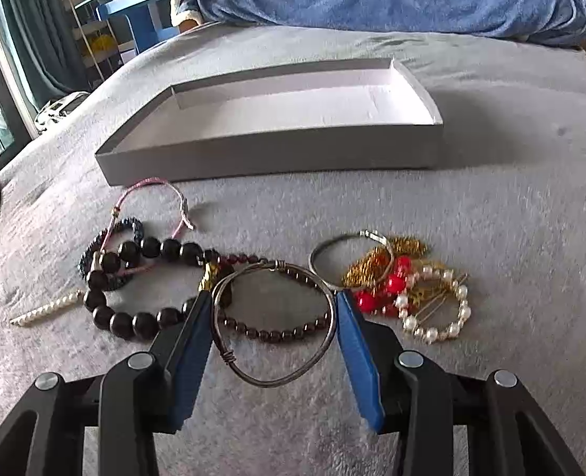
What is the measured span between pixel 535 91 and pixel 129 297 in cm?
54.9

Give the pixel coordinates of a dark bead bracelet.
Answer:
(142, 281)

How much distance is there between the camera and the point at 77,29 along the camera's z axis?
4.759 feet

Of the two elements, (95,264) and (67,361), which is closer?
(67,361)

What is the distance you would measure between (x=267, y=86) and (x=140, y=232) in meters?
0.255

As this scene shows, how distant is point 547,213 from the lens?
17.9 centimetres

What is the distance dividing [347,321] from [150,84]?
611mm

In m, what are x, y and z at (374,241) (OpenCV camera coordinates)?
(0.048, 0.003, 0.188)

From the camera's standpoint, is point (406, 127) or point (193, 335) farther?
point (406, 127)

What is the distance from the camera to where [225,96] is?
385 mm

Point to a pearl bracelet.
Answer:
(438, 307)

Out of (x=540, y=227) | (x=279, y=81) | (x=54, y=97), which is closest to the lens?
(x=540, y=227)

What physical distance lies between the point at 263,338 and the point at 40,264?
202 mm

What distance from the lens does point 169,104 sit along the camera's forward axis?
1.233 feet

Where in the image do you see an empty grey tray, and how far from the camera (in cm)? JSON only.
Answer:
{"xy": [277, 149], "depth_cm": 22.9}

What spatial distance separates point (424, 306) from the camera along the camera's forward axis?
15.0cm

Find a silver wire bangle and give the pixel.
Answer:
(274, 323)

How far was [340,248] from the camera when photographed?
0.616ft

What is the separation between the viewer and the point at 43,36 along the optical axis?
121.9cm

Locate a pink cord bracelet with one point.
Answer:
[156,202]

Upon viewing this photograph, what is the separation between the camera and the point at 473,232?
18.0 centimetres

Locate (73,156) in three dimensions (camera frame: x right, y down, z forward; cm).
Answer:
(-29.0, -10.6, 35.0)
